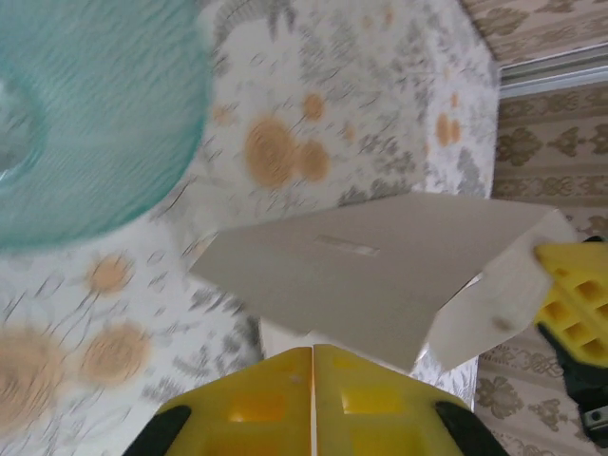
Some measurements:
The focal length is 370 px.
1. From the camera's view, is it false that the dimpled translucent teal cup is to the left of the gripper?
No.
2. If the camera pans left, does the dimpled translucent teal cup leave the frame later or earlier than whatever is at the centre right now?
Later.
